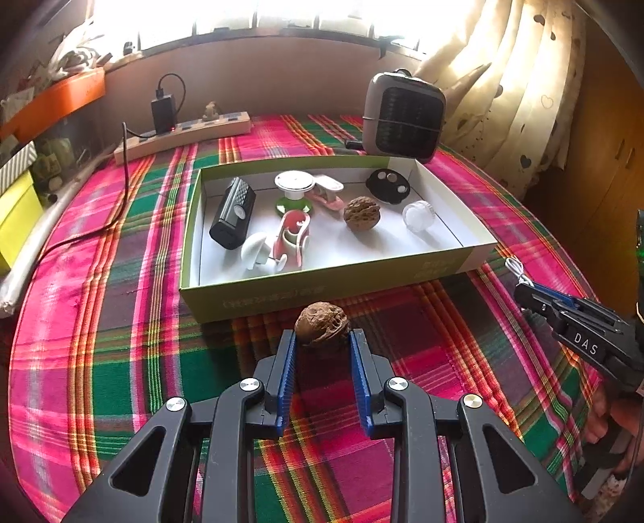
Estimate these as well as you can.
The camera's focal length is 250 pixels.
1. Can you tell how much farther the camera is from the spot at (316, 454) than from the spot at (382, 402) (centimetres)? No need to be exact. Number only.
3
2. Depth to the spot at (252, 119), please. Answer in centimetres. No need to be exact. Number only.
43
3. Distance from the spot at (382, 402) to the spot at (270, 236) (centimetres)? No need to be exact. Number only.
16
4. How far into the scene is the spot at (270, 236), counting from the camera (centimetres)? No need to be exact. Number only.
20
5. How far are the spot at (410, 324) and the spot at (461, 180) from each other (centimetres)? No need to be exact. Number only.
31
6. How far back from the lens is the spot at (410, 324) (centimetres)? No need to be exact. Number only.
16
